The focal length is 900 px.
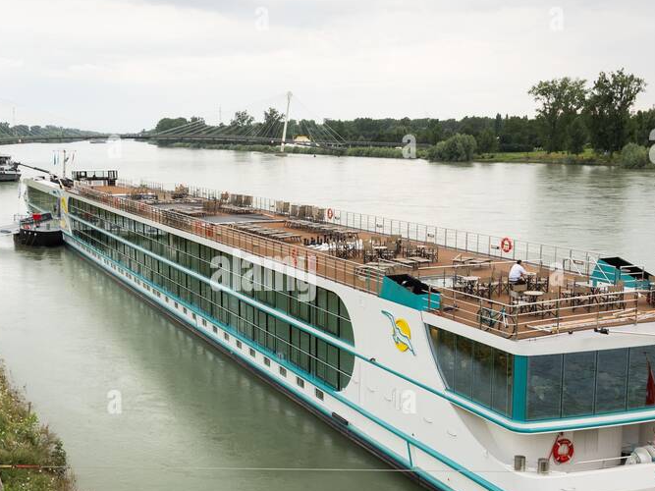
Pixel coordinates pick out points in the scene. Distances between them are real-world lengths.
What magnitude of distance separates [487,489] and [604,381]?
9.99ft

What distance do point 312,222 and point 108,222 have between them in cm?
1609

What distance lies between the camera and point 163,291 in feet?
128

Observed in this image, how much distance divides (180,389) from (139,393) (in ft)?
4.28

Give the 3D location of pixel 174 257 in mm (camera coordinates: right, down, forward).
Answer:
(-6401, 514, 37383)

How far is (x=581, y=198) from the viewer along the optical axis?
269 ft

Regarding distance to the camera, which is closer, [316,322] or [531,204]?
[316,322]

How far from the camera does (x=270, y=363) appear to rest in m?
28.0

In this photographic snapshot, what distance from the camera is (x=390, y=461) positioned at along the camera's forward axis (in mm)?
21492

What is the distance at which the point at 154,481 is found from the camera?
69.4 ft

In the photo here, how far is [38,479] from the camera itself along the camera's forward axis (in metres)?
18.6

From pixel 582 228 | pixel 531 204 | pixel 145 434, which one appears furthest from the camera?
pixel 531 204

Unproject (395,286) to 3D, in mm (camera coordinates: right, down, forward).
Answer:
(1523, 938, 20609)

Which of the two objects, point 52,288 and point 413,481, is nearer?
point 413,481

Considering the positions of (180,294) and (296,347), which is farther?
(180,294)

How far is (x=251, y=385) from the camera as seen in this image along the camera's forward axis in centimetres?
2892

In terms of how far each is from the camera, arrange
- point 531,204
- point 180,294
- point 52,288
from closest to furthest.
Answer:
1. point 180,294
2. point 52,288
3. point 531,204

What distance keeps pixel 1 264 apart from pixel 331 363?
117 ft

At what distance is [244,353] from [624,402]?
15250 mm

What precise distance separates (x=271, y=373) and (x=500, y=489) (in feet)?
39.1

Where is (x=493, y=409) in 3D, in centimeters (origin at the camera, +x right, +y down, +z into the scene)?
(320, 317, 1749)

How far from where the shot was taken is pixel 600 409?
17.4 meters

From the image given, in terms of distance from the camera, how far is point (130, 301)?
42.5 m
